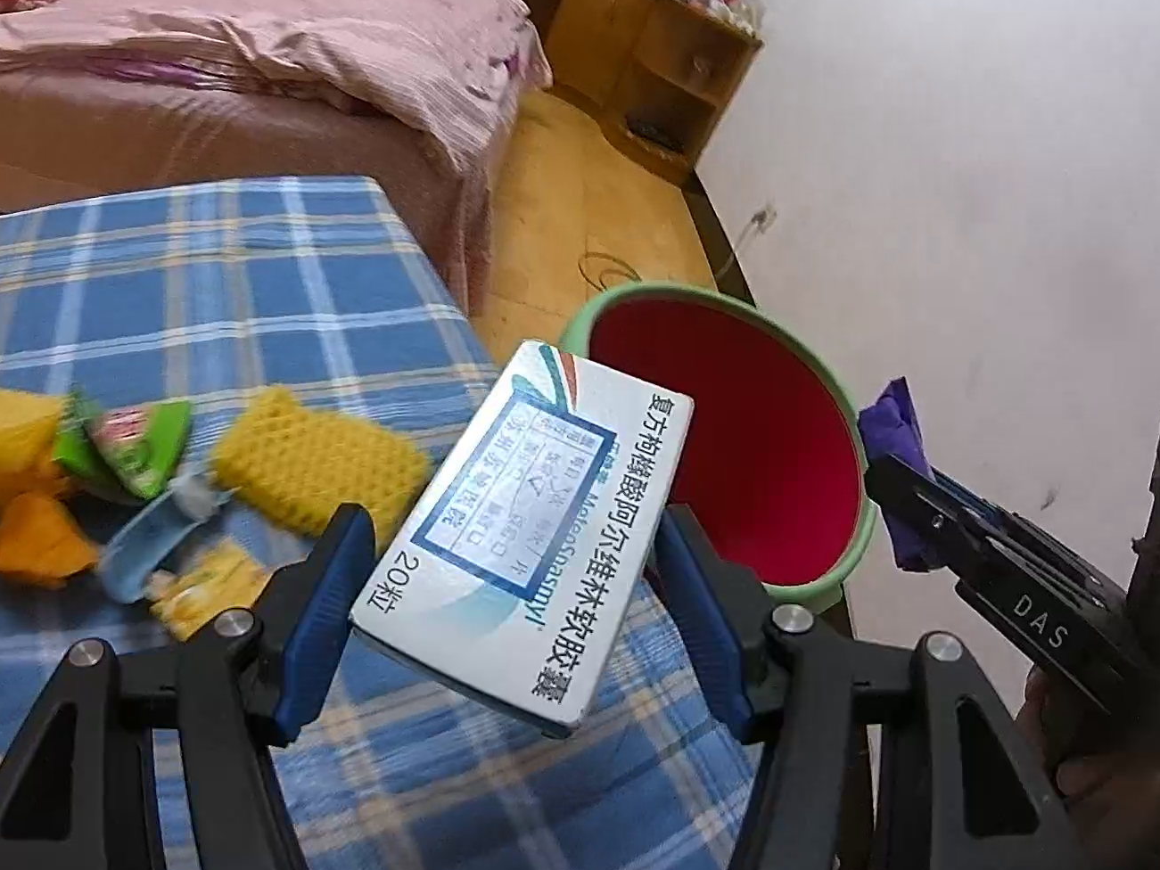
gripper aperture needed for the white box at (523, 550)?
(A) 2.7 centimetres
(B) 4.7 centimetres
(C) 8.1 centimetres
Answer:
B
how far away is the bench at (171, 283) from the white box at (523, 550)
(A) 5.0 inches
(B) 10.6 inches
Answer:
B
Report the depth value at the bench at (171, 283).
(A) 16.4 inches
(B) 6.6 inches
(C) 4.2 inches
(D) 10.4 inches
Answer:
D
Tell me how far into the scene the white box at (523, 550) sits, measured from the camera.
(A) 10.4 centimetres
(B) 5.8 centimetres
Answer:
A
